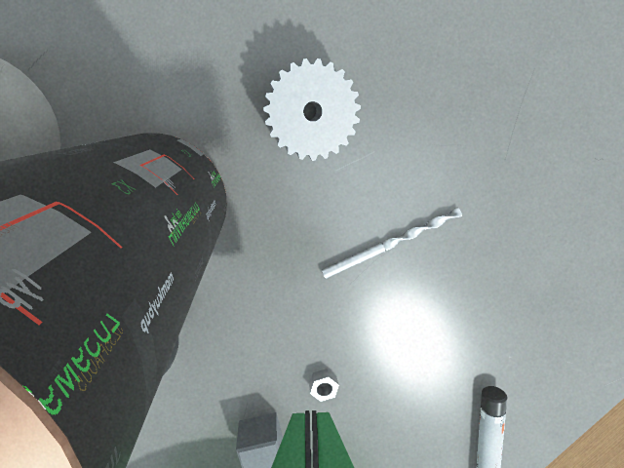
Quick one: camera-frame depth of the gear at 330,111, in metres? 0.134 m
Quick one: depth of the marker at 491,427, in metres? 0.201 m
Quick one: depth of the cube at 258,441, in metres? 0.180 m
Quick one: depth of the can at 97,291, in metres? 0.048 m
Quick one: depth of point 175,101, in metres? 0.145 m
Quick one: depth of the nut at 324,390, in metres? 0.192 m
